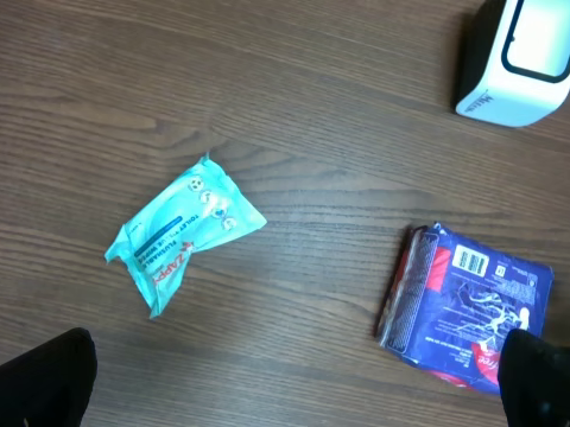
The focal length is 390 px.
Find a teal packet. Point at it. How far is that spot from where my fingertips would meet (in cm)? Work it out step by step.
Where the fingertips would meet: at (286, 350), depth ≈ 9.5 cm
Teal packet: at (200, 214), depth ≈ 32.8 cm
Forward = object depth − fingertip depth = 32.8 − 9.5 = 23.3 cm
Right of the fingertips ≈ -7.5 cm
Down from the fingertips ≈ -3.4 cm
Straight-line distance = √(forward² + right² + down²) = √(23.3² + (-7.5)² + (-3.4)²) = 24.7 cm
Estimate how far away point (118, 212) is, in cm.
34.2
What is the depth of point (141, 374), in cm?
33.4
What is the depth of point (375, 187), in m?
0.386
